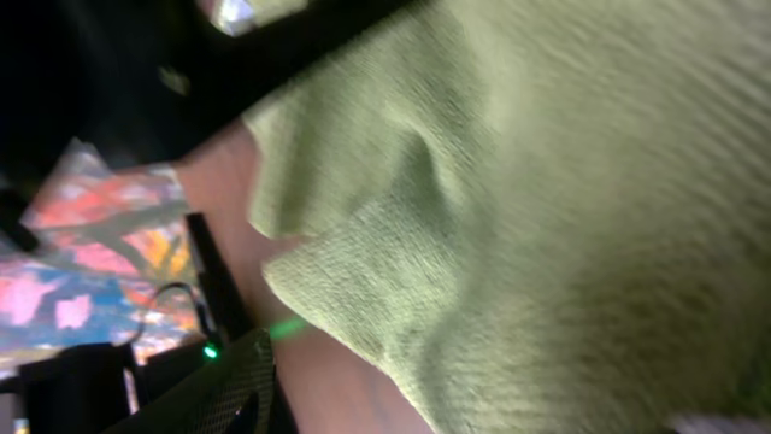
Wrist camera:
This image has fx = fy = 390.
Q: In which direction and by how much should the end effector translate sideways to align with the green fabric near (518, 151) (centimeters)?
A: right: 3.0 centimeters
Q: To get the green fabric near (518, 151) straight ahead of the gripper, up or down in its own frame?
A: up
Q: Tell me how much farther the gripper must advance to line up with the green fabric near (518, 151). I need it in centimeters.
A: approximately 1.3 centimeters
